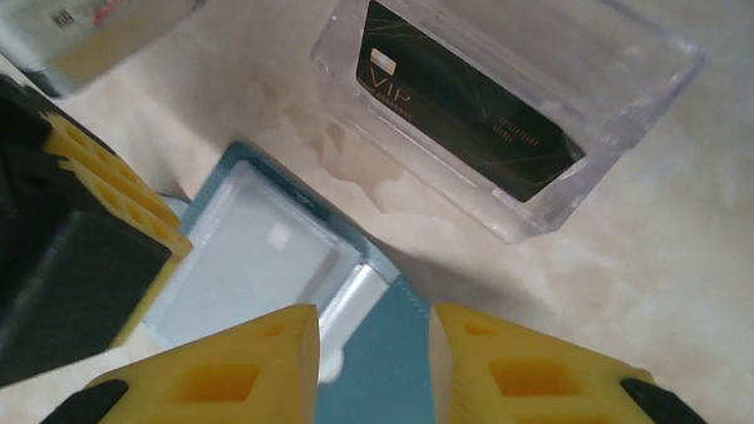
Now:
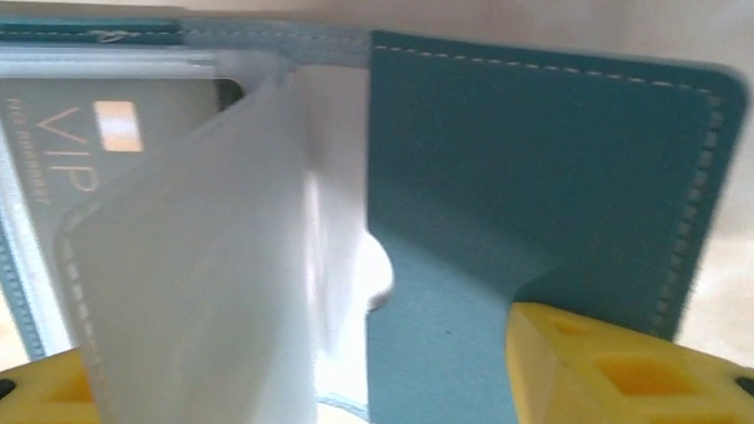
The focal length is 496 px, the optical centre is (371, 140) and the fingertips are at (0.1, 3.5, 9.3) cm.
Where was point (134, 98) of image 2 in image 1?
[295, 232]
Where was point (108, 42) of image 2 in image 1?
[300, 201]
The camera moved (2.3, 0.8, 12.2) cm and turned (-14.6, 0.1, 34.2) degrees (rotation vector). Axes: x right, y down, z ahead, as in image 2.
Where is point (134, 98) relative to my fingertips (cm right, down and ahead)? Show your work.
Same point in image 1: (295, 232)
Lens distortion: small
Corrected for the turn = (295, 232) rotated by (14.6, -0.1, -34.2) degrees = (323, 138)
Shift in x = 323 - 134 = 189 px
Pixels from centre = 323 - 371 = -48 px
Depth = (focal length * move right - pixels from centre * move ahead) / shift = (496 * 2.3 - (-48) * 12.2) / 189 = (1140.8 - (-585.6)) / 189 = 1726.4 / 189 = 9.1 cm
Right of the camera = (x - centre x) * depth / focal length = (134 - 371) * 9.1 / 496 = -4.3 cm
Down from the camera = (y - centre y) * depth / focal length = (98 - 140) * 9.1 / 496 = -0.8 cm
From the fingertips = (right, down, depth) - fingertips = (-4.3, -0.8, 9.1) - (0.1, 3.5, 9.3) = (-4.4, -4.3, -0.2) cm
Would the fingertips close on that exact spot? no
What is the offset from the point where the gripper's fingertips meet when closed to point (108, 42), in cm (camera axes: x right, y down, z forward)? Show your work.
Same point in image 1: (300, 201)
Lens distortion: small
Corrected for the turn = (300, 201) rotated by (14.6, -0.1, -34.2) degrees = (309, 111)
Shift in x = 309 - 108 = 201 px
Pixels from centre = 309 - 371 = -62 px
Depth = (focal length * move right - pixels from centre * move ahead) / shift = (496 * 2.3 - (-62) * 12.2) / 201 = (1140.8 - (-756.4)) / 201 = 1897.2 / 201 = 9.4 cm
Right of the camera = (x - centre x) * depth / focal length = (108 - 371) * 9.4 / 496 = -5.0 cm
Down from the camera = (y - centre y) * depth / focal length = (42 - 140) * 9.4 / 496 = -1.9 cm
From the fingertips = (right, down, depth) - fingertips = (-5.0, -1.9, 9.4) - (0.1, 3.5, 9.3) = (-5.1, -5.4, 0.1) cm
Would the fingertips close on that exact spot? no
